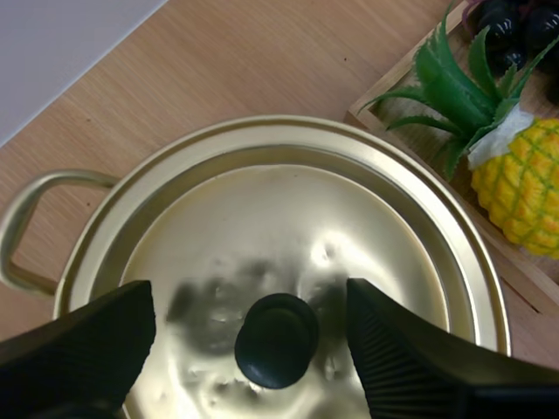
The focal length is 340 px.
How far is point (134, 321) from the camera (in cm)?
10.4
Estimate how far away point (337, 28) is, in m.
0.225
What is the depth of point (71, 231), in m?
0.211
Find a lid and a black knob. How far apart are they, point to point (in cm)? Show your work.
Lid: at (253, 209), depth ~ 13.8 cm
Black knob: at (276, 342), depth ~ 10.1 cm
Offset in the image plane ~ 4.1 cm
Depth offset = 13.8 - 10.1 = 3.7 cm
Total distance = sqrt(offset in the image plane**2 + depth offset**2) = sqrt(4.1**2 + 3.7**2) = 5.5 cm
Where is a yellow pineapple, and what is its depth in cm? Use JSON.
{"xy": [509, 146], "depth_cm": 15.2}
